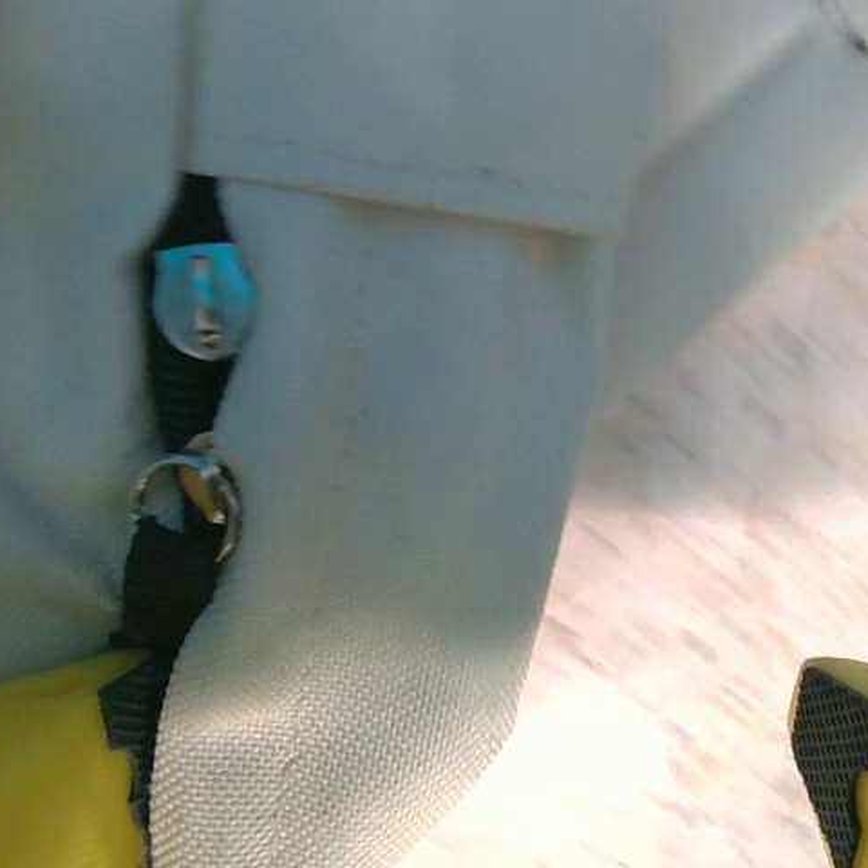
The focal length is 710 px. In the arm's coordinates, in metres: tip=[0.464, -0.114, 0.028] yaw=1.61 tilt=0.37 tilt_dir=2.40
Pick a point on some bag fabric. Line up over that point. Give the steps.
Bag fabric: at (492, 207)
Where the gripper would land: (483, 691)
Gap right in the picture ≈ 0.002 m
Gap up in the picture ≈ 0.062 m
Picture right, in the arm's axes = (cos(yaw), sin(yaw)) = (cos(1.61), sin(1.61)) = (-0.039, 0.999)
Picture up, in the arm's axes = (-sin(yaw), cos(yaw)) = (-0.999, -0.039)
Move = gap right × picture right + gap up × picture up = 0.002 × (-0.039, 0.999) + 0.062 × (-0.999, -0.039) = (-0.062, 0.000) m
New position = tip + move = (0.464, -0.114) + (-0.062, 0.000) = (0.402, -0.114) m
Distance to move = √((-0.062)² + 0.000²) = 0.062 m
Lined up to begin with (within 0.02 m)? 0.062 ≥ 0.02, so no
